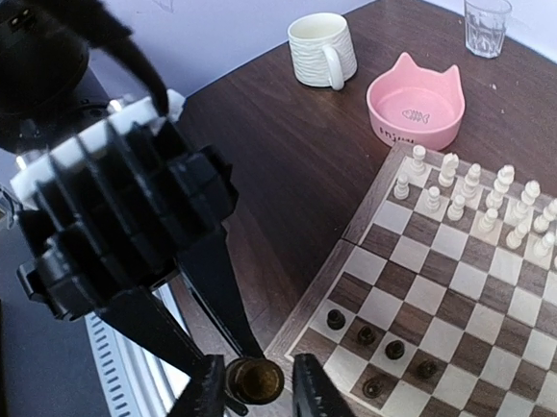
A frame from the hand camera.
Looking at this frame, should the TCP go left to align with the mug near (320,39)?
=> No
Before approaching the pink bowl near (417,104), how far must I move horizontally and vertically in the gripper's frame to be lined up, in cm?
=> Move 21.5cm to the right and 4.3cm up.
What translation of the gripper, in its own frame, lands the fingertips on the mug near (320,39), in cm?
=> In the gripper frame, the offset from the fingertips to the mug near (320,39) is 8.8cm to the right, 11.9cm up and 39.6cm forward.
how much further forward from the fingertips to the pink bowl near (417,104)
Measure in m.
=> About 0.344m along the axis.
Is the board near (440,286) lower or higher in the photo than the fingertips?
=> The board near (440,286) is higher in the photo.
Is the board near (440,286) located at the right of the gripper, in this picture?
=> Yes
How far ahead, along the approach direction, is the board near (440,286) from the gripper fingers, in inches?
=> Still 5.1in.
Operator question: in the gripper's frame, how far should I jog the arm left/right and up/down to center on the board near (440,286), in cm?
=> The gripper should go 15.9cm to the right and 8.3cm down.
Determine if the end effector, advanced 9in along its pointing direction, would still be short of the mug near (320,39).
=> Yes
